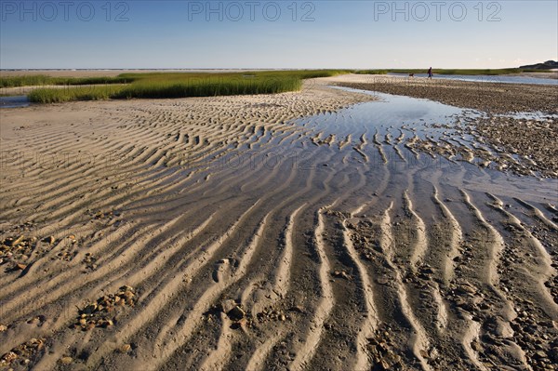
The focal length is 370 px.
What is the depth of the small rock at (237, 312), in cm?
294.3
